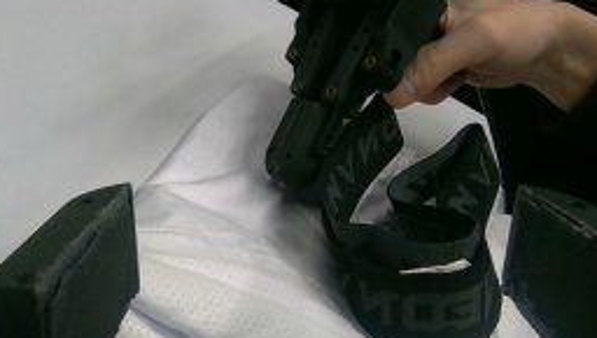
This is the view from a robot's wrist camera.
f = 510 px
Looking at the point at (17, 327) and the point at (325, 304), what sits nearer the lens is the point at (17, 327).
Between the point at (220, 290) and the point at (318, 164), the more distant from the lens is the point at (318, 164).
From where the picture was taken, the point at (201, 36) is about 374 mm away.
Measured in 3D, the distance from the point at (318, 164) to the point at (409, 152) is 135 mm.
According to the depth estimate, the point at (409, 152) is 363 mm from the camera.
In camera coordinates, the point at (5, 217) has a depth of 189 mm.
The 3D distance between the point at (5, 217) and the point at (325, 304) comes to 126 mm.
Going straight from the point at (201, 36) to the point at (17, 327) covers 336 mm.
